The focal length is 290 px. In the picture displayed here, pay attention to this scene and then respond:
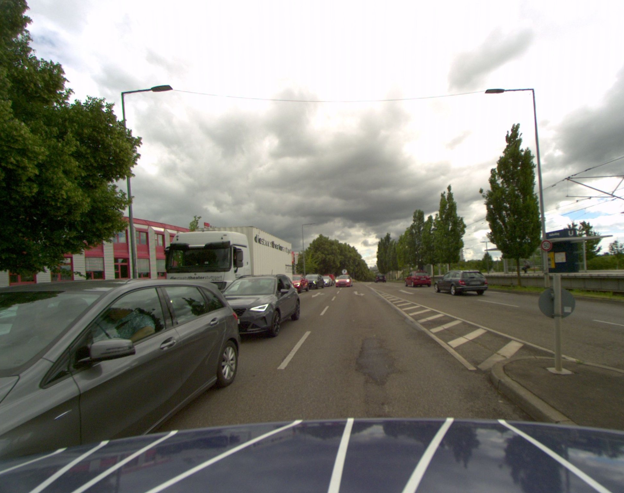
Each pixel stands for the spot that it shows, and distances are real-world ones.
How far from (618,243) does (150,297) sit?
44723mm

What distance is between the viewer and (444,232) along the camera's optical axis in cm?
2762

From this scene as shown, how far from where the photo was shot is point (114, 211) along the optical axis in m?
14.1

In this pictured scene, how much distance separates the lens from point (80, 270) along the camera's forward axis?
28042mm

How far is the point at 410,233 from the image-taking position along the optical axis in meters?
39.4

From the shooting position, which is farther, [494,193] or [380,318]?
[494,193]

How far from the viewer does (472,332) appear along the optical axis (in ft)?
22.2

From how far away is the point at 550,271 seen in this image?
903 inches

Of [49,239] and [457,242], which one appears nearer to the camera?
[49,239]

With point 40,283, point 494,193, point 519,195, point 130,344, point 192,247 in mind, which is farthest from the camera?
point 40,283

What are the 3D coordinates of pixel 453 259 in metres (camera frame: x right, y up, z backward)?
(14.15, -1.29, -27.62)

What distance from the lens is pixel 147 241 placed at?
36.5m

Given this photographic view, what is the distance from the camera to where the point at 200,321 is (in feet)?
12.6

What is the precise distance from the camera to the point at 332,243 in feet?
231

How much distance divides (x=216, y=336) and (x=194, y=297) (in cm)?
57

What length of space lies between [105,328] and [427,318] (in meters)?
8.30

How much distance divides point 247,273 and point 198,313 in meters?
8.54

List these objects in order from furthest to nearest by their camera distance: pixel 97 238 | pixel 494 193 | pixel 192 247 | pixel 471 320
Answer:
pixel 494 193 > pixel 97 238 > pixel 192 247 > pixel 471 320

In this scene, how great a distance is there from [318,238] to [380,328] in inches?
2443

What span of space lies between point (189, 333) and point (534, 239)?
64.7 feet

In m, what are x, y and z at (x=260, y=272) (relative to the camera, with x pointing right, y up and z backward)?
(-2.24, -1.24, -13.98)

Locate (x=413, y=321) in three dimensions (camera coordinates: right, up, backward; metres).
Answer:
(3.23, -2.36, -8.78)

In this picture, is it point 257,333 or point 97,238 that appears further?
point 97,238
